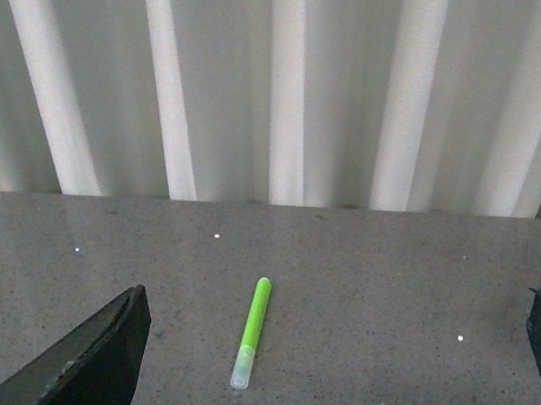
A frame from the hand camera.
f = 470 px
[request] Give the lateral move that would center the gripper on the green marker. [centimeters] Leave out the unit. Use signs: + is right.
[reply] -5.3
[request] After a 53 centimetres push forward along its pointing axis, is the end effector still shy of the green marker?
[reply] Nope
